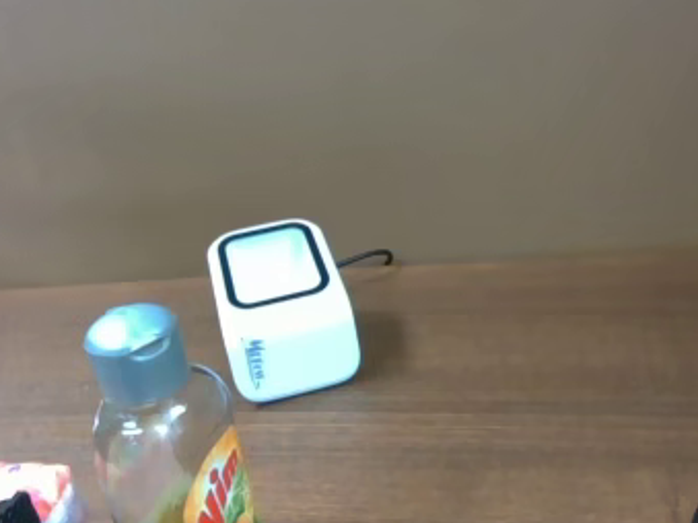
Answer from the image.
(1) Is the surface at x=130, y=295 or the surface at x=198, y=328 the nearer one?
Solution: surface at x=198, y=328
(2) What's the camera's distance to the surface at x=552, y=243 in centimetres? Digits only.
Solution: 61.3
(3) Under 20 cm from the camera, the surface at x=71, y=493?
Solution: No
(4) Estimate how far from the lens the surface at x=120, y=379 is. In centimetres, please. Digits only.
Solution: 22.2
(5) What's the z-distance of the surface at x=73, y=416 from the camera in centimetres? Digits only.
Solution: 48.3
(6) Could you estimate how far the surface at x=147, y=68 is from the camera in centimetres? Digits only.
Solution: 61.0
